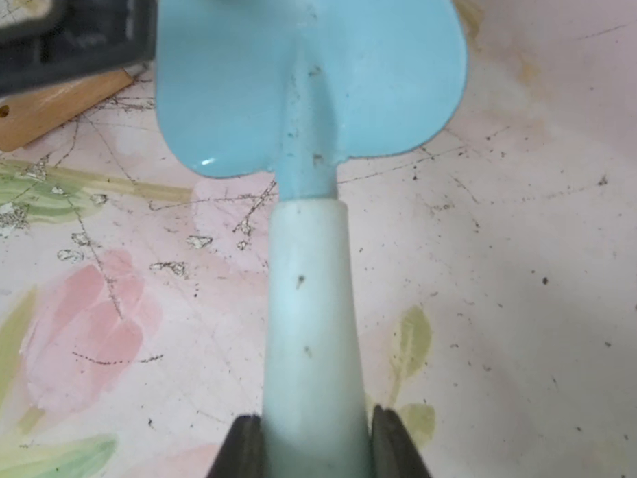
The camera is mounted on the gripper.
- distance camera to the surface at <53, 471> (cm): 21.3
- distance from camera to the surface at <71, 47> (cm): 7.0
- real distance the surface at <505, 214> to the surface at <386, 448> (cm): 13.1
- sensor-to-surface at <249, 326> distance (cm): 20.6
